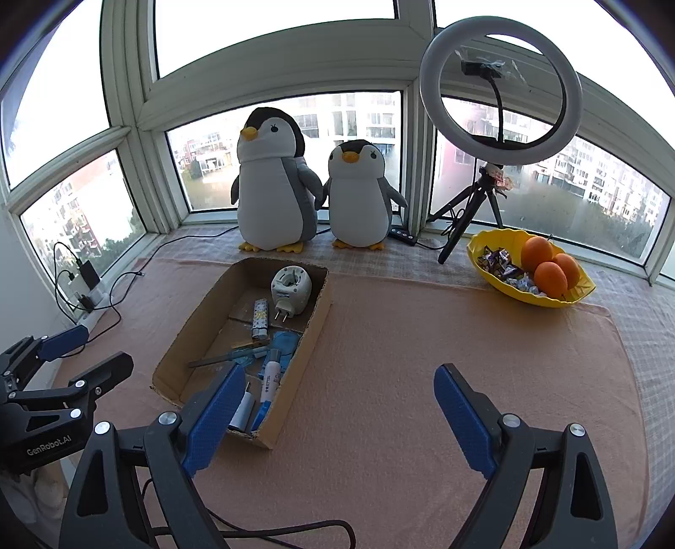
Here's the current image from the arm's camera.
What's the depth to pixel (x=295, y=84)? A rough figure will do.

37 cm

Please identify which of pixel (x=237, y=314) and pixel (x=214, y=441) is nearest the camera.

Pixel (x=214, y=441)

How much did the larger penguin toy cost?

The price of the larger penguin toy cannot be determined from the photo.

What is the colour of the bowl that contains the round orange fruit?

The bowl is yellow.

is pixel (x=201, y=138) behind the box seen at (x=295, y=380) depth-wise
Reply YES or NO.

YES

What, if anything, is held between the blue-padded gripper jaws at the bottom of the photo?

Nothing is being held.

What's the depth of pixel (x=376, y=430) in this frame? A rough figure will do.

26 cm

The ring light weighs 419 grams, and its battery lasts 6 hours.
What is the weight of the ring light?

419 grams

